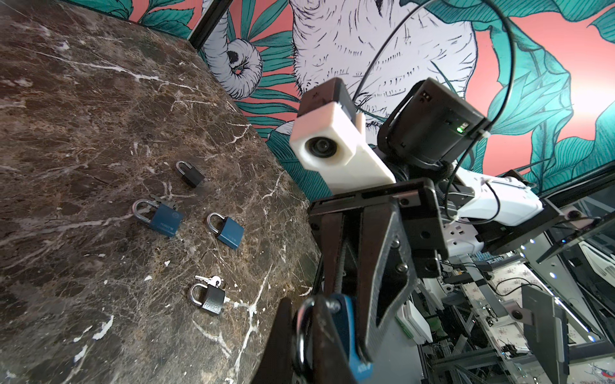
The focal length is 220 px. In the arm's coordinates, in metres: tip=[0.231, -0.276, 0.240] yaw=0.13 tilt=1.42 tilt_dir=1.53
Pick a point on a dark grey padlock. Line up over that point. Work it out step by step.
Dark grey padlock: at (212, 303)
Where the gripper would land: below the picture
Offset right in the picture ≈ 0.074 m
Offset up in the picture ≈ 0.094 m
Picture right, in the arm's axes = (cos(yaw), sin(yaw)) = (cos(0.13), sin(0.13)) = (0.992, 0.130)
Picture up, in the arm's axes = (-sin(yaw), cos(yaw)) = (-0.130, 0.992)
Move = offset right × picture right + offset up × picture up = 0.074 × (0.992, 0.130) + 0.094 × (-0.130, 0.992) = (0.061, 0.103) m
Goal = tip + move = (0.231, -0.276) + (0.061, 0.103) = (0.292, -0.173) m
Distance to move = √(0.061² + 0.103²) = 0.120 m
Already lined up (within 0.02 m)? 0.120 ≥ 0.02, so no
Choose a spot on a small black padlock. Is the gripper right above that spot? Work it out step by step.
Small black padlock: at (193, 178)
Where the gripper would land: below the picture
Offset right in the picture ≈ -0.024 m
Offset up in the picture ≈ 0.269 m
Picture right, in the arm's axes = (cos(yaw), sin(yaw)) = (cos(0.13), sin(0.13)) = (0.992, 0.130)
Picture up, in the arm's axes = (-sin(yaw), cos(yaw)) = (-0.130, 0.992)
Move = offset right × picture right + offset up × picture up = -0.024 × (0.992, 0.130) + 0.269 × (-0.130, 0.992) = (-0.059, 0.264) m
Goal = tip + move = (0.231, -0.276) + (-0.059, 0.264) = (0.172, -0.012) m
Distance to move = √((-0.059)² + 0.264²) = 0.271 m
Lined up (within 0.02 m)? 0.271 ≥ 0.02, so no
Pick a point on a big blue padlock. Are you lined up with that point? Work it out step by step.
Big blue padlock: at (165, 221)
Where the gripper would land: below the picture
Offset right in the picture ≈ -0.030 m
Offset up in the picture ≈ 0.167 m
Picture right, in the arm's axes = (cos(yaw), sin(yaw)) = (cos(0.13), sin(0.13)) = (0.992, 0.130)
Picture up, in the arm's axes = (-sin(yaw), cos(yaw)) = (-0.130, 0.992)
Move = offset right × picture right + offset up × picture up = -0.030 × (0.992, 0.130) + 0.167 × (-0.130, 0.992) = (-0.051, 0.162) m
Goal = tip + move = (0.231, -0.276) + (-0.051, 0.162) = (0.180, -0.114) m
Distance to move = √((-0.051)² + 0.162²) = 0.170 m
Lined up (within 0.02 m)? 0.170 ≥ 0.02, so no
